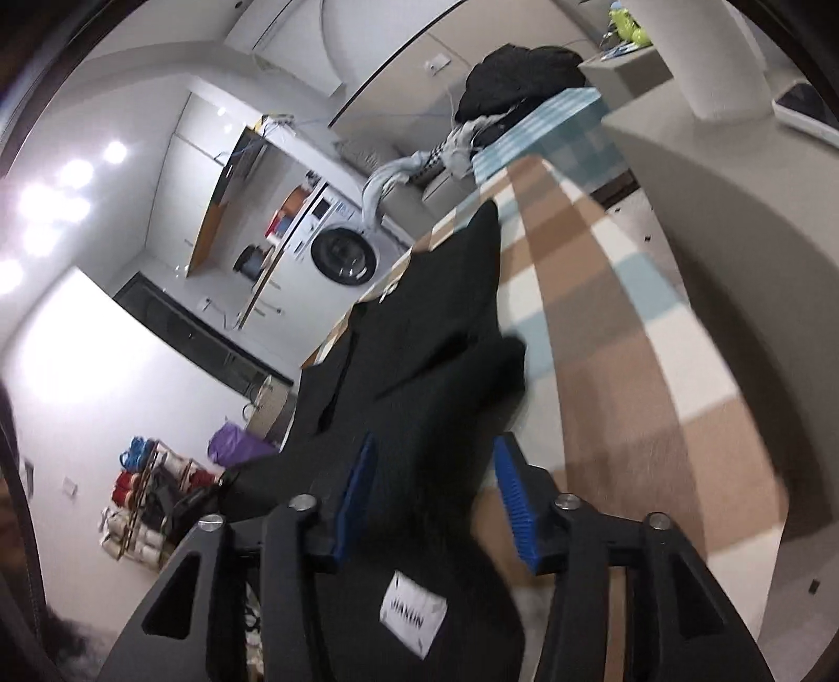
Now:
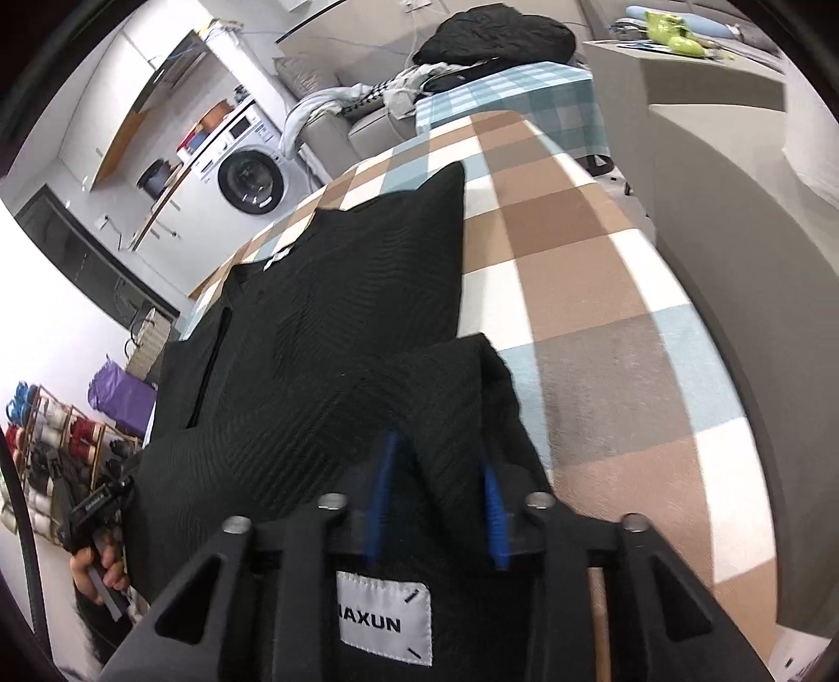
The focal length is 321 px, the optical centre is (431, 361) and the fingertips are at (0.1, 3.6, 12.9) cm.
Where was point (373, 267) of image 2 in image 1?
[445, 287]
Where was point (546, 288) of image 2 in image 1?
[555, 287]
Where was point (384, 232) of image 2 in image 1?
[450, 260]
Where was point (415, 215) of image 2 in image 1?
[464, 243]
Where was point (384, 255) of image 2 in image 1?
[451, 277]
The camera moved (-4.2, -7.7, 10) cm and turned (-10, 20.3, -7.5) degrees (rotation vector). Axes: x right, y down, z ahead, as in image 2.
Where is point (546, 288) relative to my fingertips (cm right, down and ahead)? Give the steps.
Same point in image 1: (555, 287)
Lens distortion: too large to triangulate
Depth by eye ≈ 17.8 cm
Right of the camera ≈ 6.8 cm
Down from the camera ≈ -4.3 cm
Offset = (right, down, depth) - fingertips = (6.8, -4.3, 17.8) - (0.1, 3.6, 12.9) = (6.7, -7.9, 4.9) cm
Between the fingers? no
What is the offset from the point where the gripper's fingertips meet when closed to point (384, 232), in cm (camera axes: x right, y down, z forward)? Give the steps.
Same point in image 1: (450, 260)
Lens distortion: too large to triangulate
Depth by eye ≈ 26.4 cm
Right of the camera ≈ -4.1 cm
Down from the camera ≈ -11.4 cm
Offset = (right, down, depth) - fingertips = (-4.1, -11.4, 26.4) - (0.1, 3.6, 12.9) = (-4.2, -15.0, 13.5) cm
Between the fingers? no
